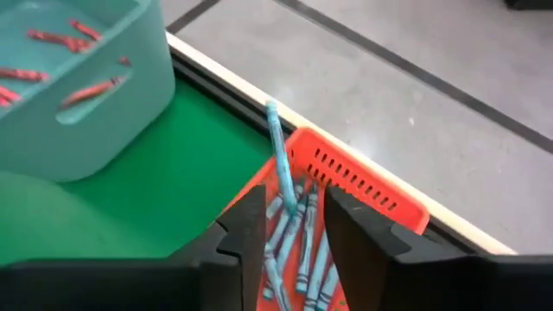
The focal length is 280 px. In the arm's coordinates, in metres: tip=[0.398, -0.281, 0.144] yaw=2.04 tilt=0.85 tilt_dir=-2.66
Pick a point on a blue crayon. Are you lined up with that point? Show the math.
Blue crayon: at (331, 282)
Where the gripper would land if lowered vertically: (289, 253)
Error right in the image ≈ 0.032 m
Error up in the image ≈ -0.021 m
Image right, in the arm's axes = (cos(yaw), sin(yaw)) = (cos(2.04), sin(2.04)) = (-0.452, 0.892)
Image up, in the arm's axes = (-sin(yaw), cos(yaw)) = (-0.892, -0.452)
Move = error right * image right + error up * image up = 0.032 * (-0.452, 0.892) + (-0.021) * (-0.892, -0.452) = (0.004, 0.038) m
Goal = tip + move = (0.398, -0.281) + (0.004, 0.038) = (0.402, -0.243) m
Length of the move = sqrt(0.004^2 + 0.038^2) = 0.038 m
Lined up (within 0.02 m)? 0.038 >= 0.02, so no
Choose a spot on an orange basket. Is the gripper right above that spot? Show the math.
Orange basket: at (321, 162)
Where the gripper would land if lowered vertically: (289, 253)
Error right in the image ≈ 0.028 m
Error up in the image ≈ 0.068 m
Image right, in the arm's axes = (cos(yaw), sin(yaw)) = (cos(2.04), sin(2.04)) = (-0.452, 0.892)
Image up, in the arm's axes = (-sin(yaw), cos(yaw)) = (-0.892, -0.452)
Move = error right * image right + error up * image up = 0.028 * (-0.452, 0.892) + 0.068 * (-0.892, -0.452) = (-0.073, -0.006) m
Goal = tip + move = (0.398, -0.281) + (-0.073, -0.006) = (0.325, -0.287) m
Length of the move = sqrt((-0.073)^2 + (-0.006)^2) = 0.073 m
Lined up (within 0.02 m)? 0.073 >= 0.02, so no
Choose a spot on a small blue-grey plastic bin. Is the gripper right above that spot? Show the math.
Small blue-grey plastic bin: at (60, 142)
Where the gripper would land if lowered vertically: (289, 253)
Error right in the image ≈ -0.159 m
Error up in the image ≈ 0.062 m
Image right, in the arm's axes = (cos(yaw), sin(yaw)) = (cos(2.04), sin(2.04)) = (-0.452, 0.892)
Image up, in the arm's axes = (-sin(yaw), cos(yaw)) = (-0.892, -0.452)
Move = error right * image right + error up * image up = -0.159 * (-0.452, 0.892) + 0.062 * (-0.892, -0.452) = (0.017, -0.170) m
Goal = tip + move = (0.398, -0.281) + (0.017, -0.170) = (0.415, -0.451) m
Length of the move = sqrt(0.017^2 + (-0.170)^2) = 0.171 m
Lined up (within 0.02 m)? 0.171 >= 0.02, so no
